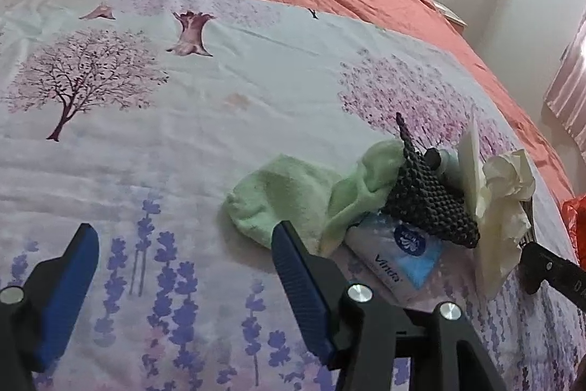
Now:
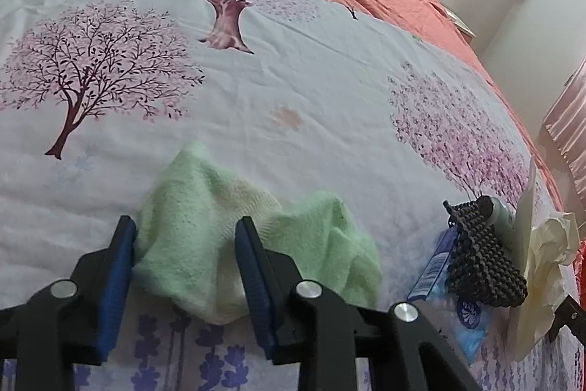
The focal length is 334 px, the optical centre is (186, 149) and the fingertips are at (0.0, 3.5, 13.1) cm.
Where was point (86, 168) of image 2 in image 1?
[77, 145]
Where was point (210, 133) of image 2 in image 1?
[172, 116]
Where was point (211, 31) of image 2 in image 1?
[177, 42]
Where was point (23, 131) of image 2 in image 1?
[30, 125]
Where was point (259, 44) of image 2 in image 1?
[218, 48]
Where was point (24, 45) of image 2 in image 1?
[27, 65]
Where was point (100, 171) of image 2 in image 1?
[87, 146]
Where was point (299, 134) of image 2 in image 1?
[247, 113]
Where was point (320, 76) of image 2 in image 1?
[271, 68]
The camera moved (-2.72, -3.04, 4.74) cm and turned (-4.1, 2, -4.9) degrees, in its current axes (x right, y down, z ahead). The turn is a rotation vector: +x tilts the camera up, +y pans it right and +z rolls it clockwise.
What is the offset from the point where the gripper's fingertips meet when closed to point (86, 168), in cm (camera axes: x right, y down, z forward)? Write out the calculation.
Same point in image 1: (77, 145)
Lens distortion: small
Without the rotation = (77, 145) rotated by (4.1, -2, 4.9) degrees = (65, 111)
Shift in y = 111 - 168 = -57 px
Pixels from centre = 111 - 149 = -38 px
Depth = (focal length × move down - pixels from centre × move ahead) / shift = (334 × (-3.04) - (-38) × 4.74) / (-57) = (-1015.36 - (-180.12)) / (-57) = -835.24 / (-57) = 14.7 cm
Right of the camera ≈ -4.6 cm
Down from the camera ≈ 0.9 cm
Offset = (right, down, depth) - fingertips = (-4.6, 0.9, 14.7) - (0.0, 3.5, 13.1) = (-4.6, -2.6, 1.6) cm
Would the fingertips close on that exact spot? no
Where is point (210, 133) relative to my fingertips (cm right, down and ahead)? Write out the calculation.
Same point in image 1: (172, 116)
Lens distortion: small
Without the rotation = (172, 116) rotated by (4.1, -2, 4.9) degrees = (164, 90)
Shift in x = 164 - 210 = -46 px
Pixels from centre = 164 - 186 = -22 px
Depth = (focal length × move right - pixels from centre × move ahead) / shift = (334 × (-2.72) - (-22) × 4.74) / (-46) = (-908.48 - (-104.28)) / (-46) = -804.2 / (-46) = 17.5 cm
Right of the camera = (x - centre x) × depth / focal length = (210 - 186) × 17.5 / 334 = 1.3 cm
Down from the camera = (y - centre y) × depth / focal length = (133 - 149) × 17.5 / 334 = -0.8 cm
Offset = (right, down, depth) - fingertips = (1.3, -0.8, 17.5) - (0.0, 3.5, 13.1) = (1.3, -4.3, 4.4) cm
Would the fingertips close on that exact spot? no
